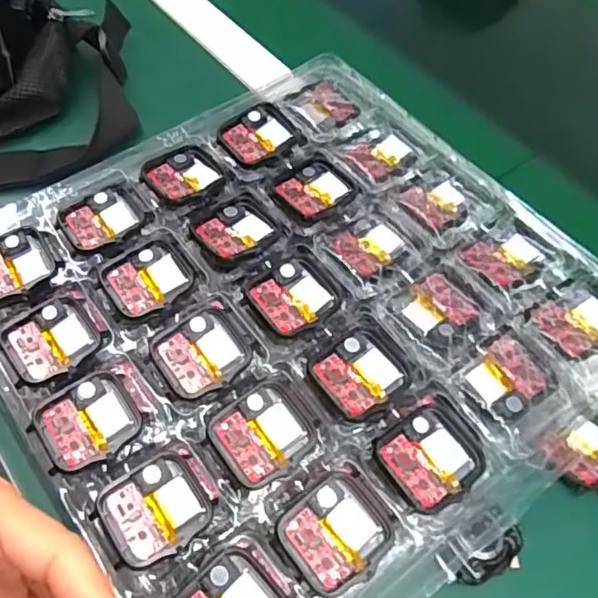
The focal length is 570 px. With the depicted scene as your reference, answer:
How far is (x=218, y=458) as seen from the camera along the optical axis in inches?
9.98

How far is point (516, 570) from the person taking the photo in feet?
1.034

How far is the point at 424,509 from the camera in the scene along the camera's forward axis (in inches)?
10.24

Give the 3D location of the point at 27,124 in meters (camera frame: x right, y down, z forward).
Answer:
(-0.210, -0.135, 0.409)

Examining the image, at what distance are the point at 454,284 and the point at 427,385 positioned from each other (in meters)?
0.068

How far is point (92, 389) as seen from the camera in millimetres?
254

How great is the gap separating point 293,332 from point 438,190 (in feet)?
0.458

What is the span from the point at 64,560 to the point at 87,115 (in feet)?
1.134

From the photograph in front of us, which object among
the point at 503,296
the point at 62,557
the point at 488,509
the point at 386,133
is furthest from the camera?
the point at 386,133

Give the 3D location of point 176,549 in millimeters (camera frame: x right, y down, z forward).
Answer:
(-52, 102, 230)

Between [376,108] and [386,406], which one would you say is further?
[376,108]

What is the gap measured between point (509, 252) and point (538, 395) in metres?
0.083

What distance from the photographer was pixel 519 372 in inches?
12.32

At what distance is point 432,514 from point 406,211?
0.168 m

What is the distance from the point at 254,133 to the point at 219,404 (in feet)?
0.577

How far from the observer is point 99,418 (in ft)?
0.819

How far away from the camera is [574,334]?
32.7 cm

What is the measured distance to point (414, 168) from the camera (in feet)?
1.204

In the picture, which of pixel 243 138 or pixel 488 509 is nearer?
pixel 488 509

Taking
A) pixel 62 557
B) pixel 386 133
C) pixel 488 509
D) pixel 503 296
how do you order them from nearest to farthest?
pixel 62 557, pixel 488 509, pixel 503 296, pixel 386 133

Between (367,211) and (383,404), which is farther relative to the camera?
(367,211)

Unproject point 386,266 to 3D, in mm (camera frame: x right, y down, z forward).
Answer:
(44, -18, 329)

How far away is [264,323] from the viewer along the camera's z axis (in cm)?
28.7
